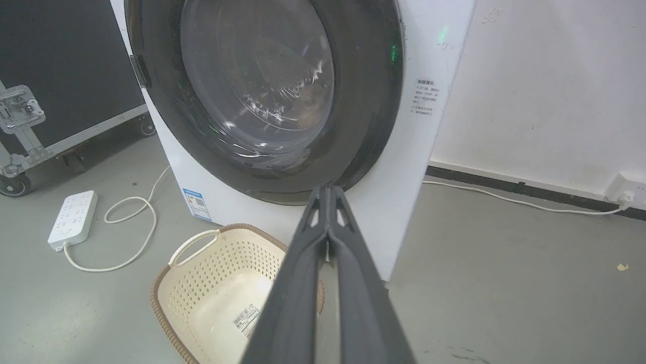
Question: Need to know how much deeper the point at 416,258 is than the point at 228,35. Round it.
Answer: My estimate is 25cm.

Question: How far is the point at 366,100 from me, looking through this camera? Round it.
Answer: About 32cm.

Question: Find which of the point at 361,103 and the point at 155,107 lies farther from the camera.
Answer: The point at 155,107 is farther.

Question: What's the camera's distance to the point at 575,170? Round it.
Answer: Looks like 79cm.

